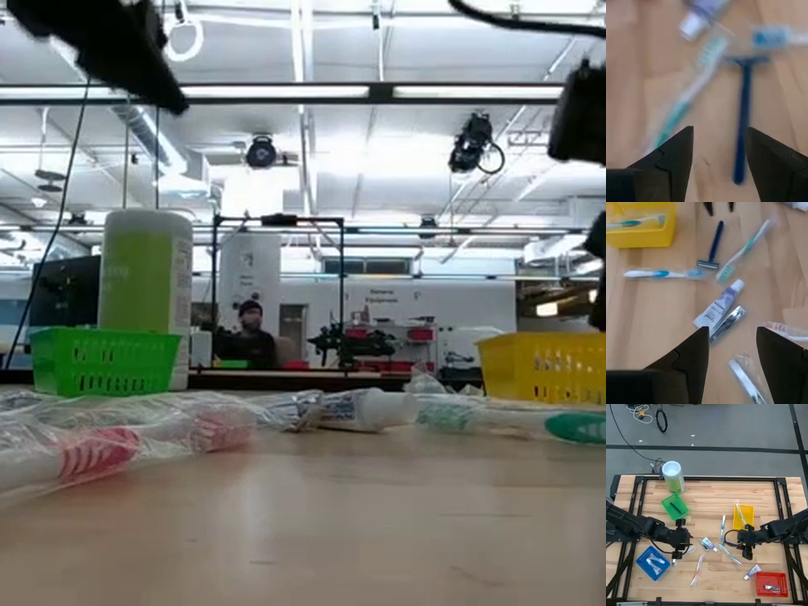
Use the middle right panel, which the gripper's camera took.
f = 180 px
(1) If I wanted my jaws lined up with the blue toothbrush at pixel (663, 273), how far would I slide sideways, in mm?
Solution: 109 mm to the left
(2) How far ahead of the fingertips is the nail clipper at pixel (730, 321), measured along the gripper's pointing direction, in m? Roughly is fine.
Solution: ~0.16 m
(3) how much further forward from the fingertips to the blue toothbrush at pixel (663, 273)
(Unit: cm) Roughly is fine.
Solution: ~23 cm
